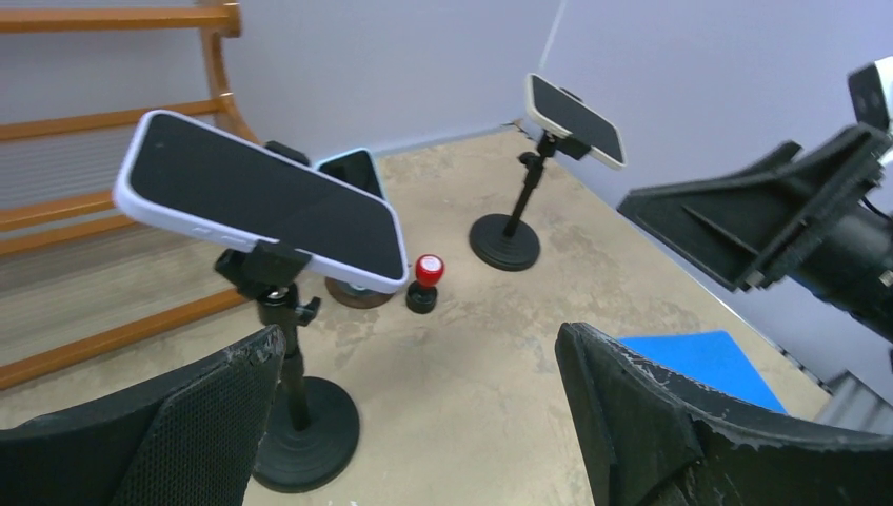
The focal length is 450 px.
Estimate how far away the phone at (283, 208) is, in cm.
22.8
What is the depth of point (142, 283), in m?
0.519
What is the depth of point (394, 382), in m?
0.504
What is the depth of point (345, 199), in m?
0.280
